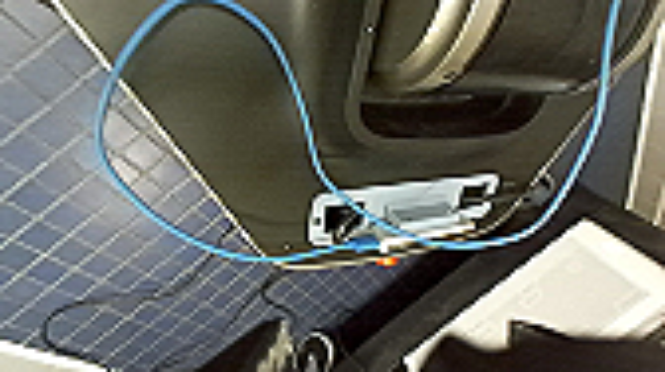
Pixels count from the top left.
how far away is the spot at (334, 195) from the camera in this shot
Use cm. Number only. 29.8
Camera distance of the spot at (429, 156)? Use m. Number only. 0.325
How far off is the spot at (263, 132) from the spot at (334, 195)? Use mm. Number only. 85
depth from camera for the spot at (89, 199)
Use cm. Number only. 55.4
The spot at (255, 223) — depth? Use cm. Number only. 27.8
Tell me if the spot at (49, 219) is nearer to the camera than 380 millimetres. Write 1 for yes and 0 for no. 0
